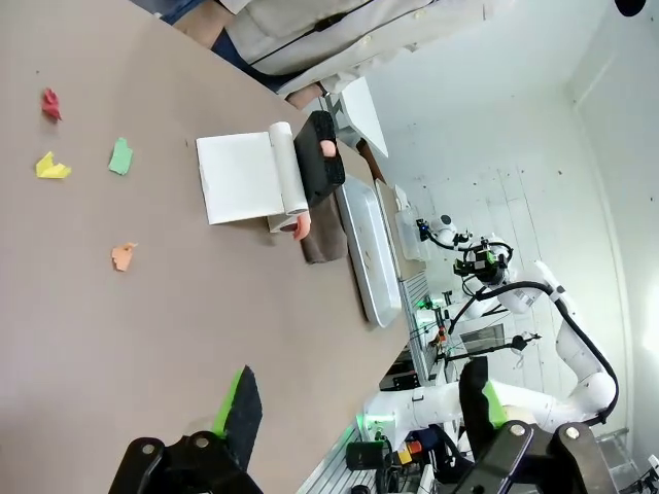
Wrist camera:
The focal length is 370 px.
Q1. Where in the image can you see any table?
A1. column 135, row 329

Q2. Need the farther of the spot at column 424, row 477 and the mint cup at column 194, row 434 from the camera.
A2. I can't spot any mint cup.

